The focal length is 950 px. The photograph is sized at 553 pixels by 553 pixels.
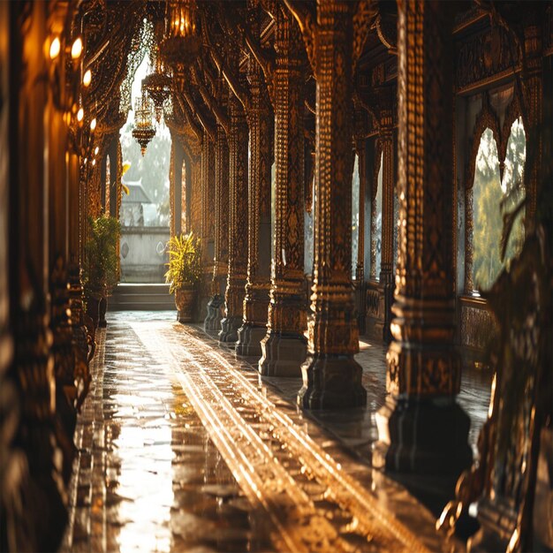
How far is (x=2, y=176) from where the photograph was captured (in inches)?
89.4

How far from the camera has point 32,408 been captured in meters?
3.28

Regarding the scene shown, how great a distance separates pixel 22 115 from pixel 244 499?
11.6 ft

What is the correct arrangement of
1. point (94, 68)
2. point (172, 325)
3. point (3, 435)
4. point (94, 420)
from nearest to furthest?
1. point (3, 435)
2. point (94, 420)
3. point (94, 68)
4. point (172, 325)

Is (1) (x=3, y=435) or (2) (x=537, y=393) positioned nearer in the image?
(1) (x=3, y=435)

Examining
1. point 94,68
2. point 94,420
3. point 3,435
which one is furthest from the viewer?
point 94,68

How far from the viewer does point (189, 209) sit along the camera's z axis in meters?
27.5

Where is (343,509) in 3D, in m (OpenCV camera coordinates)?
(0.40, 1.40, 5.72)

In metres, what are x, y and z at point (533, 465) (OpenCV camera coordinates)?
(1.10, 0.82, 4.09)

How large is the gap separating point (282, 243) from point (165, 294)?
16.0 meters

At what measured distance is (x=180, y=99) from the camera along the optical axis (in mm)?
18734

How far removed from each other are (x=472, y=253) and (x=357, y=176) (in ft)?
20.0

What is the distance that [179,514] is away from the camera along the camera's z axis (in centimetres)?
555

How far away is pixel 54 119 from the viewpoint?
20.2 feet

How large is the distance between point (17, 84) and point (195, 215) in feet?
76.0

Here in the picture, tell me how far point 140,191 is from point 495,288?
3530 centimetres

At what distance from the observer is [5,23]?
2.27m

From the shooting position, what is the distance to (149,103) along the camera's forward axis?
2258 centimetres

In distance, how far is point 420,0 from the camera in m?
6.65

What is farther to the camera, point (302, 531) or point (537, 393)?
point (302, 531)

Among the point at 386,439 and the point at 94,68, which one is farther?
the point at 94,68

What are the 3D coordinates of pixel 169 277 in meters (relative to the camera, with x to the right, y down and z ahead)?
(-2.55, 0.03, 22.55)

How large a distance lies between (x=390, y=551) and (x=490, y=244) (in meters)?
8.59
